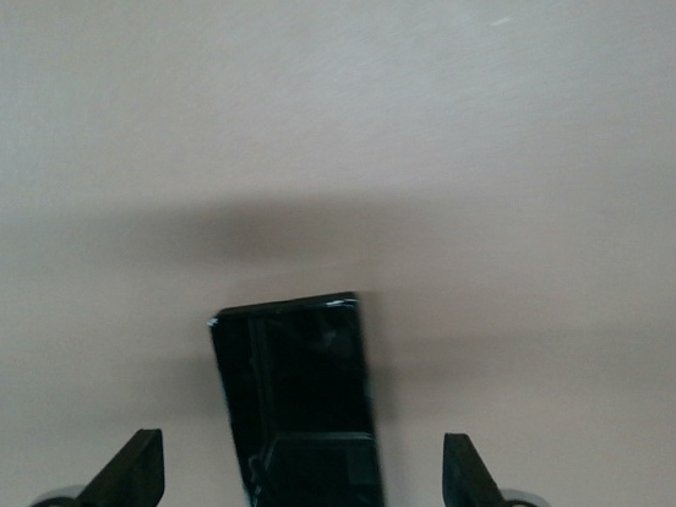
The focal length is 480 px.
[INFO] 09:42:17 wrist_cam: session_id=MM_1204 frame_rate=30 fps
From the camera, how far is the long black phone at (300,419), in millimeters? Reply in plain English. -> The distance from the camera to the long black phone at (300,419) is 225mm.
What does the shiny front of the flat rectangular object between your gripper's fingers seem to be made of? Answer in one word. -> Glass
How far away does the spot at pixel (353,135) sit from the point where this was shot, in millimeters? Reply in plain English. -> The distance between the lens and the spot at pixel (353,135) is 211mm.
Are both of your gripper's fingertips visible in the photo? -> Yes, one fingertip shows at the lower left and the other at the lower right.
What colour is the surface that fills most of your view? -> Pale beige-grey
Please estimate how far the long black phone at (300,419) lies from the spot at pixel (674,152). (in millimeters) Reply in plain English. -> Measured in 3D, the distance from the long black phone at (300,419) to the spot at pixel (674,152) is 210mm.
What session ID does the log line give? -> MM_1204
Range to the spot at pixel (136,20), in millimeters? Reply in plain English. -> The spot at pixel (136,20) lies at roughly 200mm from the camera.
